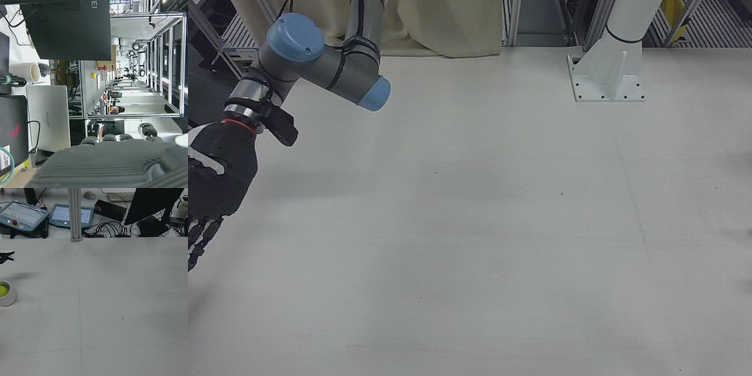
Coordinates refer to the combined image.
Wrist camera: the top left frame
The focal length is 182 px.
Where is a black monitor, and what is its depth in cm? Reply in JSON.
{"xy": [66, 27], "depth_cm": 69.1}
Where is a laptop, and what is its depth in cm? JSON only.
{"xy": [47, 117], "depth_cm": 85.7}
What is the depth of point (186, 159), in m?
0.070
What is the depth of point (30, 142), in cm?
88.0
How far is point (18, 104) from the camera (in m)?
0.705
